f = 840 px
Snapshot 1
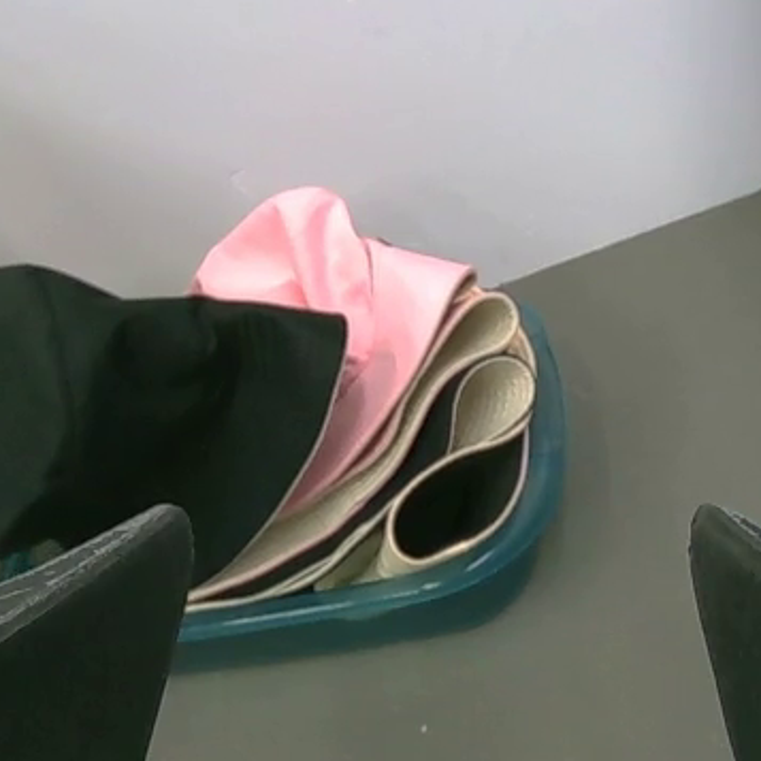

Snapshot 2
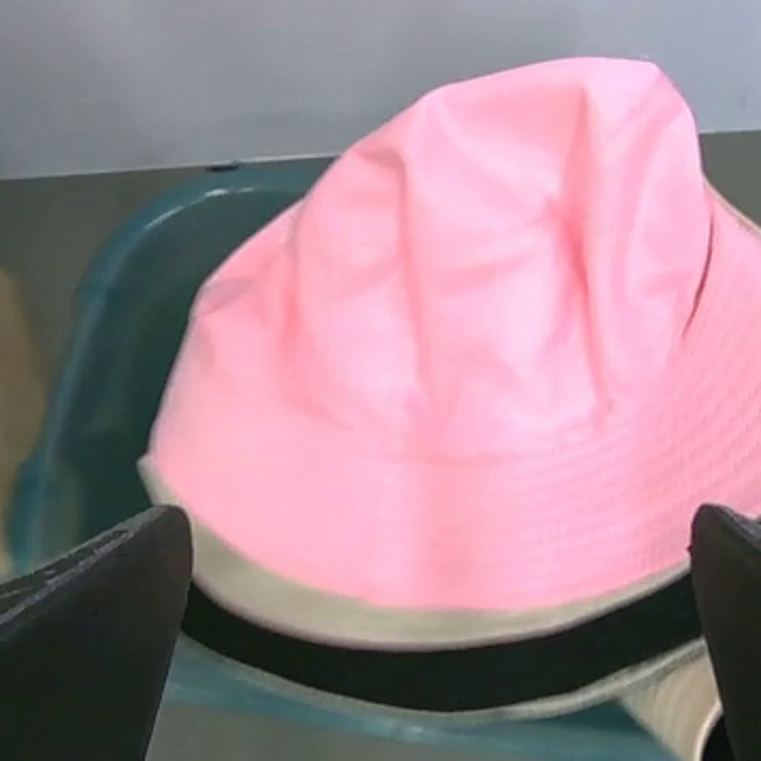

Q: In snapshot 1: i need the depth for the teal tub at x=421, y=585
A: roughly 16.3 inches
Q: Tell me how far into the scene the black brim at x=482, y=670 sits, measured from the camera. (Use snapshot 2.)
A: roughly 12.8 inches
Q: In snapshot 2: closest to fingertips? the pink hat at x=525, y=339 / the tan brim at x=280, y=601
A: the pink hat
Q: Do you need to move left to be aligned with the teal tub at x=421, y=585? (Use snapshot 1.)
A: yep
